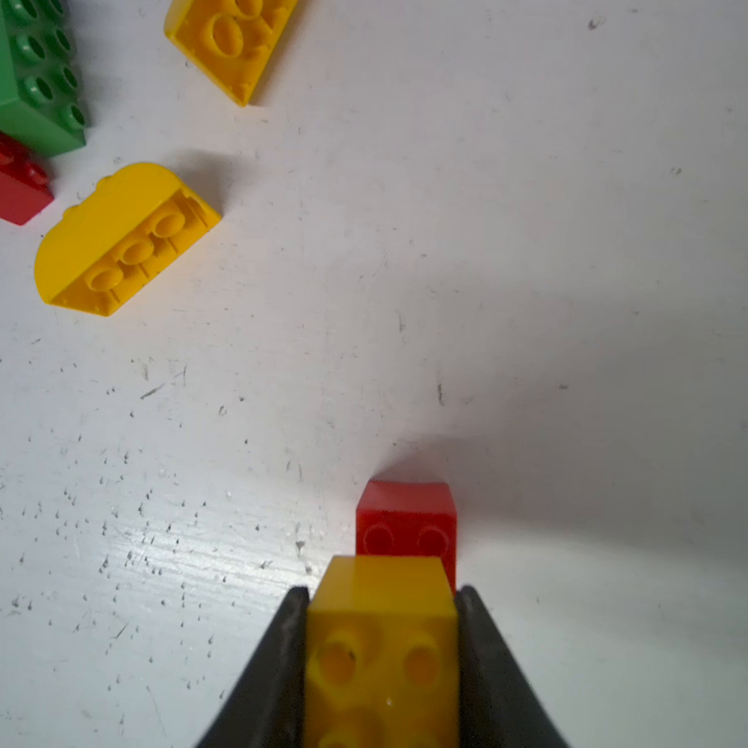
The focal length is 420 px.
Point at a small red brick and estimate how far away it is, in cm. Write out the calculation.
Pixel: (405, 517)
Opposite edges: (356, 532), (456, 536)
Span in the image = √((456 - 356)² + (536 - 532)²) = 100 px
True span ≈ 3.1 cm
Distance = focal length · true span / span in the image = 420 · 3.1 / 100 = 13.0 cm
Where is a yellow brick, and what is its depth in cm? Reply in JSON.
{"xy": [380, 647], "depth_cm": 7.7}
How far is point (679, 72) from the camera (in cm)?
16.7
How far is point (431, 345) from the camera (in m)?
0.170
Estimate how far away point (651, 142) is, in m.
0.166
